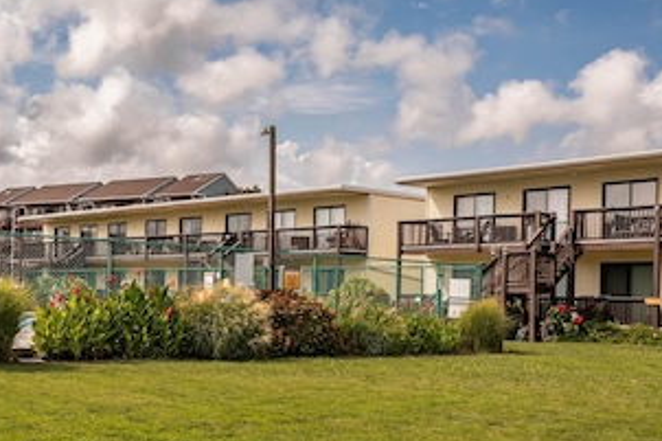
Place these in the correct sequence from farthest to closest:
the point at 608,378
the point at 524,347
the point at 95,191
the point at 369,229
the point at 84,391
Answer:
1. the point at 95,191
2. the point at 369,229
3. the point at 524,347
4. the point at 608,378
5. the point at 84,391

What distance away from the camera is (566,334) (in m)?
25.6

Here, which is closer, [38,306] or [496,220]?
[38,306]

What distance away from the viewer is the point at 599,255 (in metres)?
29.7

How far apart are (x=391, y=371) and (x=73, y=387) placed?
5.67 metres

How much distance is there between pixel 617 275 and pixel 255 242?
16486mm

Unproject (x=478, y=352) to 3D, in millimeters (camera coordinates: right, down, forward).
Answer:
(3316, 3060, 19261)

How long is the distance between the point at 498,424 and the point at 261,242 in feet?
102

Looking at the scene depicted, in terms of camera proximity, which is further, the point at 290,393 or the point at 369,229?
the point at 369,229

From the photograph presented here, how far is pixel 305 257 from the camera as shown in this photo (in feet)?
123

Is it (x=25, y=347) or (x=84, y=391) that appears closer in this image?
(x=84, y=391)

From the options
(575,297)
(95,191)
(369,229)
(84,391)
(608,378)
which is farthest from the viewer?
(95,191)

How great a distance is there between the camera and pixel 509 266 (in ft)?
84.6

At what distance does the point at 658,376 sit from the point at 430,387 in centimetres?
502

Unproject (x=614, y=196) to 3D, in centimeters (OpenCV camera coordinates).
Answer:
(935, -70, 2949)

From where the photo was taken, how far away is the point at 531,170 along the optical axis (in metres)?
30.4

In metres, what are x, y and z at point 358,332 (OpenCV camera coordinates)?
(0.54, 2.39, 17.38)

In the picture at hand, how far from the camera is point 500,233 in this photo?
30.1m

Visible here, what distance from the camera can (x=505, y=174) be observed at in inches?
1229

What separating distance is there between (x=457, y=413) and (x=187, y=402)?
3028 mm

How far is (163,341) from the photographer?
14867 millimetres

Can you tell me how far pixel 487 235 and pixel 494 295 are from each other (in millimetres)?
4868

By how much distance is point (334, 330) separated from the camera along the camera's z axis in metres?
17.0
